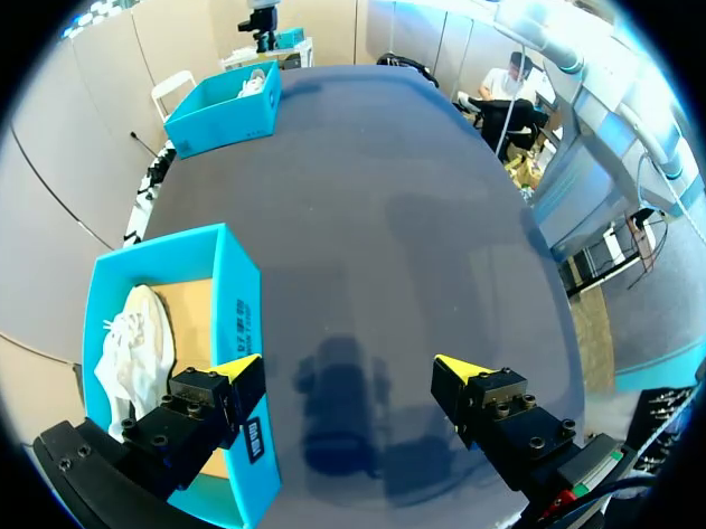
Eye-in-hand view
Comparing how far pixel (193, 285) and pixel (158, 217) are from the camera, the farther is pixel (158, 217).
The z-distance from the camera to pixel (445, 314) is three hundred sixty-one millimetres.
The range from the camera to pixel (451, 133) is five hundred ninety-seven millimetres.
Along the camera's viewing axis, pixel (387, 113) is six hundred twenty-one millimetres out.
